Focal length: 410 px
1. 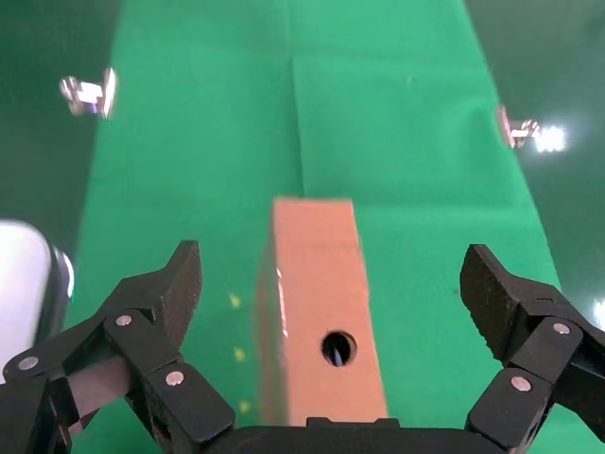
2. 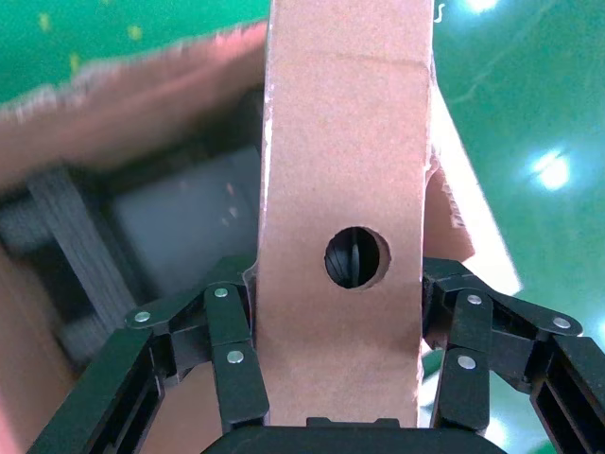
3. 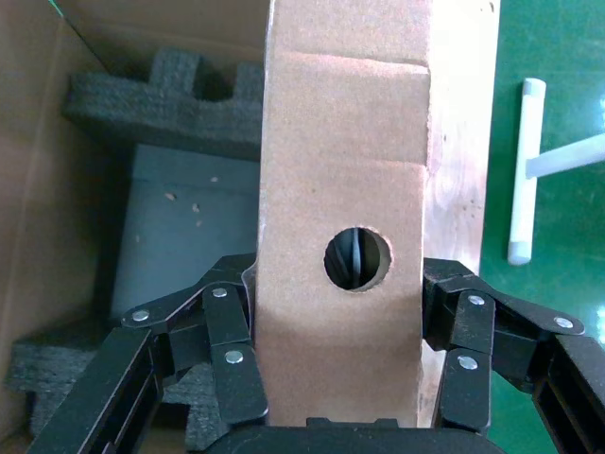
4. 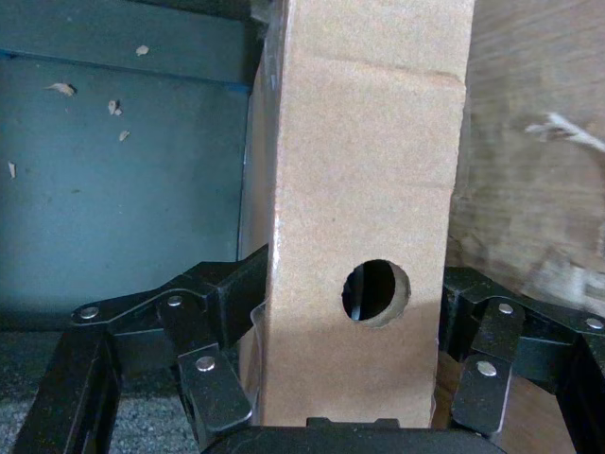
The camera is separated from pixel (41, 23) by 244 mm.
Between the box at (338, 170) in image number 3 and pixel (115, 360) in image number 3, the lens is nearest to pixel (115, 360) in image number 3.
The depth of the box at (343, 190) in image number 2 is 121 mm.
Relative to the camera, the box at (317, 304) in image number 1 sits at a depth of 215 mm.
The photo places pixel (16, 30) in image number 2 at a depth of 461 mm.
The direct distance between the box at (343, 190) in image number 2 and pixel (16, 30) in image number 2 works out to 518 mm.
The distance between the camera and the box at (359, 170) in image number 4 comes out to 111 mm.
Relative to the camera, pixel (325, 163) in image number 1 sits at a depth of 562 mm.
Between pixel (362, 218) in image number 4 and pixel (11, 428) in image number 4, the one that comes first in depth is pixel (362, 218) in image number 4.
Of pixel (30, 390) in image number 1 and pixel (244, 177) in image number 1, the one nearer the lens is pixel (30, 390) in image number 1.
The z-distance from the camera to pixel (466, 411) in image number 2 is 76 mm.
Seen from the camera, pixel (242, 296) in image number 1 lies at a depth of 465 mm.
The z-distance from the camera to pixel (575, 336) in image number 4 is 97 mm.
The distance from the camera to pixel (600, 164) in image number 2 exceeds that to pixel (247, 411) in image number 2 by 438 mm.
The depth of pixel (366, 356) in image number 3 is 123 mm.
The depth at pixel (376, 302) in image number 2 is 121 mm.
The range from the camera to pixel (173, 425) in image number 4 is 202 mm.
